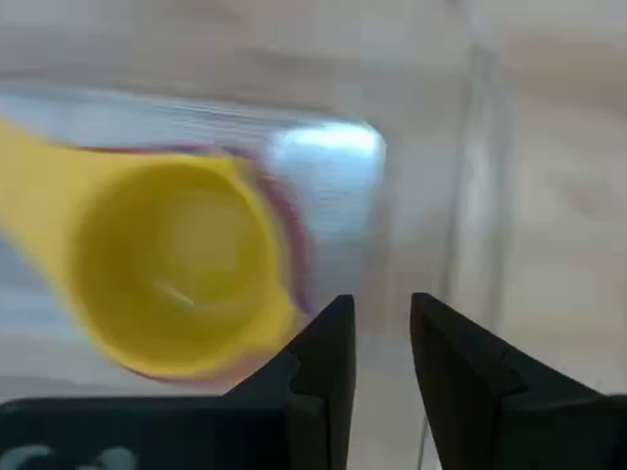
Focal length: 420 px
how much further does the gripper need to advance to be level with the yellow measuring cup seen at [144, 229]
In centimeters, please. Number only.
7.3
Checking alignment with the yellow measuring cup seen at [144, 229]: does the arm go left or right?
left
